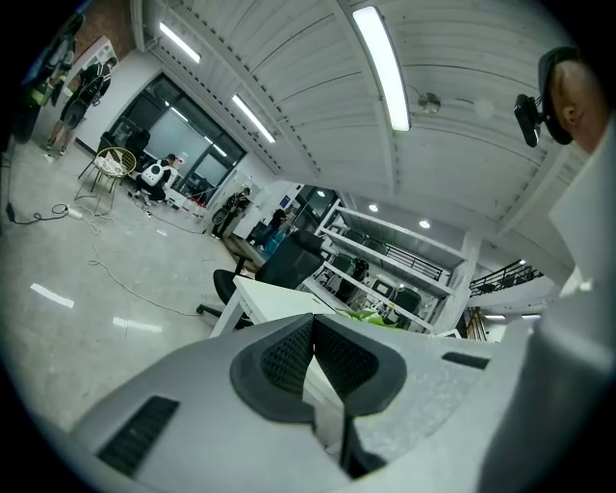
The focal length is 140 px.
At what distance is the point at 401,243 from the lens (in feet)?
6.221

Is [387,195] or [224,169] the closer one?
[387,195]

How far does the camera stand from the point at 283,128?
2.370 metres

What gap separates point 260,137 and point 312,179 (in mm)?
1808

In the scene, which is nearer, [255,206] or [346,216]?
[346,216]

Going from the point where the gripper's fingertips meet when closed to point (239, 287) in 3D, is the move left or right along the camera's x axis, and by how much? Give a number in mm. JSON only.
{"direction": "left", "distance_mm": 244}

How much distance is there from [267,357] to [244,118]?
4.350 metres

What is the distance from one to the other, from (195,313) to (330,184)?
3354 millimetres

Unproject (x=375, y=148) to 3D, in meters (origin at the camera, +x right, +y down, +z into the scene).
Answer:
(0.998, -1.441, 1.889)

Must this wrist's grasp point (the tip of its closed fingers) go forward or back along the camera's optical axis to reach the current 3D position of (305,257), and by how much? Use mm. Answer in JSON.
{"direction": "forward", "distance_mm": 1165}

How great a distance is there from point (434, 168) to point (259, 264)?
3.660m

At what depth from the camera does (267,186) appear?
4388 millimetres

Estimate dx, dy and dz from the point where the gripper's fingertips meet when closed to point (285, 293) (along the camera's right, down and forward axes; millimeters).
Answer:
(-122, 177, 528)

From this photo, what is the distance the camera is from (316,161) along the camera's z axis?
3124 mm

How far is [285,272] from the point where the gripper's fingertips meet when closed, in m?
1.182

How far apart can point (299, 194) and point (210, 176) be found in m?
3.011

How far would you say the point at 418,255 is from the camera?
1895 millimetres

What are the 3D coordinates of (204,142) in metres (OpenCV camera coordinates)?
(-2.783, -2.656, 2.864)

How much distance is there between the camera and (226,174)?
3657 mm

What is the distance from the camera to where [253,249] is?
393.1cm

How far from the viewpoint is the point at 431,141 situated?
1.218 metres

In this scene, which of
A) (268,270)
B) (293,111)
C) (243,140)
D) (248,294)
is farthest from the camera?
(243,140)

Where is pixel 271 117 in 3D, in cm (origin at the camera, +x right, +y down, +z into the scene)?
(-70.9, -230.3, 214.6)

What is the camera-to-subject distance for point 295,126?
2.337 m

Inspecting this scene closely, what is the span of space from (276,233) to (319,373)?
4487 millimetres

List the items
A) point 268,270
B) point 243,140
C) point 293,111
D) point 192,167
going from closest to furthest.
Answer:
point 268,270 → point 293,111 → point 192,167 → point 243,140

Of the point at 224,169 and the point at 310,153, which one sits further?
the point at 224,169
